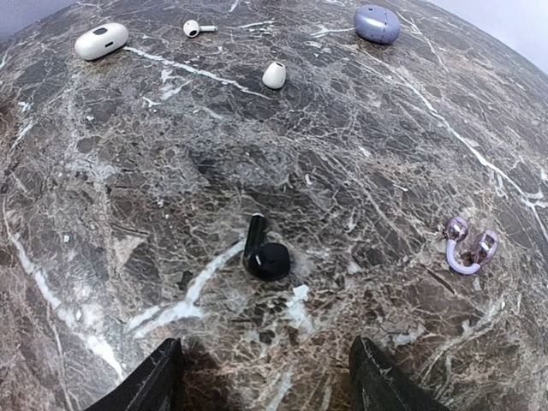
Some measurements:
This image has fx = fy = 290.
### Suppose one were moved onto the camera's line of sight to the other, both keeping their distances. Which of the dark earbud near (267, 261) or the white earbud near (193, 29) would be blocked?
the white earbud

### Would a depth camera at this viewpoint give the dark earbud near (267, 261) a greater depth reading than the white earbud near (193, 29)?
no

